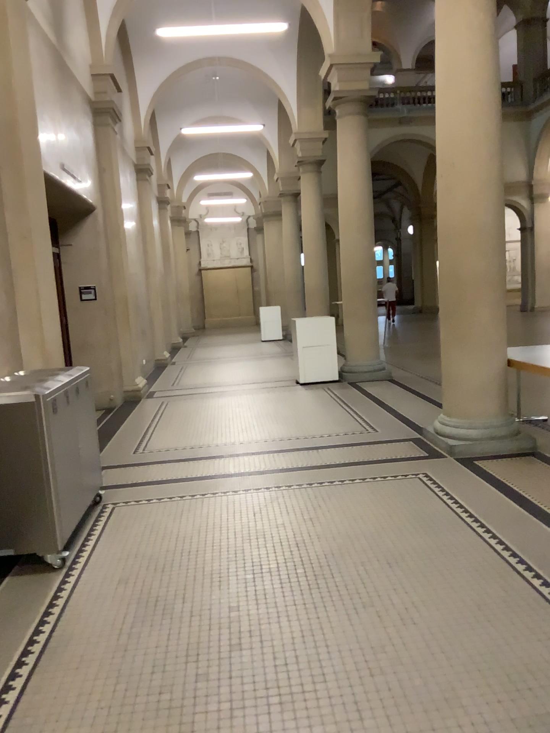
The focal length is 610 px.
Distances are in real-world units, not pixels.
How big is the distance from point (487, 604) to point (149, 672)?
1490mm

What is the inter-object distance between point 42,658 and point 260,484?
7.31 ft

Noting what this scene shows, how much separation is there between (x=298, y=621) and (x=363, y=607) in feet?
1.03

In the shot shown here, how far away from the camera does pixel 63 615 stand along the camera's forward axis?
2.88 meters

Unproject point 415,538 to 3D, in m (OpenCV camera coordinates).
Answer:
(0.79, 0.99, 3.45)

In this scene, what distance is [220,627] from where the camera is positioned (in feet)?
8.81

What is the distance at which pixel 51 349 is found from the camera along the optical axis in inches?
197

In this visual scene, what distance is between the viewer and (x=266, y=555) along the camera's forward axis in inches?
133

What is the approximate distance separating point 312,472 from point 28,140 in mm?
3313

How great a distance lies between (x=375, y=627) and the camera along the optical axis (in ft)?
8.55

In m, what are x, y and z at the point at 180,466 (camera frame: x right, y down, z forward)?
(-0.77, 0.82, 4.89)

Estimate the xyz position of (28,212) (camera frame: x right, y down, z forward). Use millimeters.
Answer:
(-1866, -1150, 4586)

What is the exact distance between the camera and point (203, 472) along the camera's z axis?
189 inches

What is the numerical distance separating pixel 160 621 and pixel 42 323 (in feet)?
9.36

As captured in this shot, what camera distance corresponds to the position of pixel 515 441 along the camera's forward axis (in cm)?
497

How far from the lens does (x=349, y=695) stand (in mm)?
2184

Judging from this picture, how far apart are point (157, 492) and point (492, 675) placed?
2833 millimetres

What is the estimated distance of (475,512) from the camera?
3.74 m
